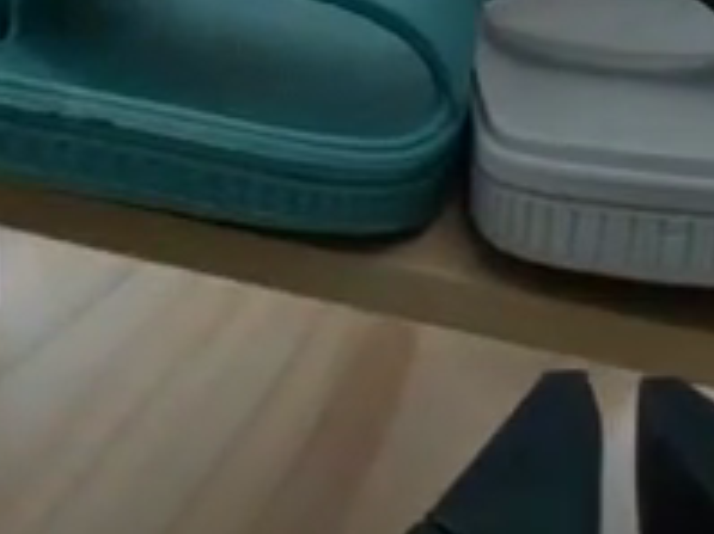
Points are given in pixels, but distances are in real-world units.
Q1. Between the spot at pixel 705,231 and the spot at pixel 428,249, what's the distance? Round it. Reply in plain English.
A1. 0.06m or so.

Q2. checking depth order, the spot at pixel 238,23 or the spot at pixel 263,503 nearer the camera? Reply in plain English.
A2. The spot at pixel 238,23 is nearer.

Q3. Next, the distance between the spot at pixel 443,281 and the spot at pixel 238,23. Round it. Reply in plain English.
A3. ~0.08m

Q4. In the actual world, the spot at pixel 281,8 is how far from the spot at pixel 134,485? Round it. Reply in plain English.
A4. Looks like 0.20m.

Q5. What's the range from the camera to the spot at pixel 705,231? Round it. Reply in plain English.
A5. It's about 0.22m away.

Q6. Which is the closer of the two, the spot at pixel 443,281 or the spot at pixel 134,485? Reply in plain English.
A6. The spot at pixel 443,281, by the look of it.

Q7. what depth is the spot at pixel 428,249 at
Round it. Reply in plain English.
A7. Somewhere near 0.24m.

